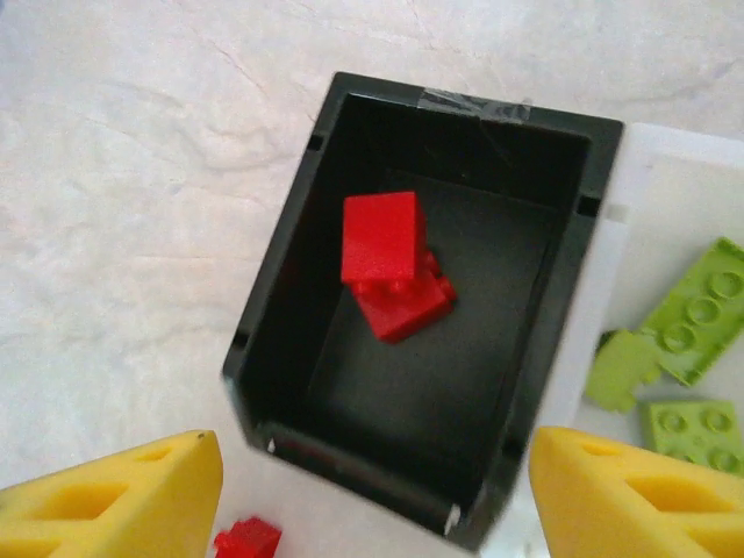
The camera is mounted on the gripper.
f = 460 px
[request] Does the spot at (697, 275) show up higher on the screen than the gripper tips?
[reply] yes
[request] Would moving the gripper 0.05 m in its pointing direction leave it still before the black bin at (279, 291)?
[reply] yes
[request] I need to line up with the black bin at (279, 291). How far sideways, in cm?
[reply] left: 4.0 cm
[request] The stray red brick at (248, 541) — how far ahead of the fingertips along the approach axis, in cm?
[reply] 8.0 cm
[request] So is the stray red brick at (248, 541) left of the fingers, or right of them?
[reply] left
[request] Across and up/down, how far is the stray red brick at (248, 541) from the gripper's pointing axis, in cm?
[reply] left: 6.2 cm; down: 14.9 cm
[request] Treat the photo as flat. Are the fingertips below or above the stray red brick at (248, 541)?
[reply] above
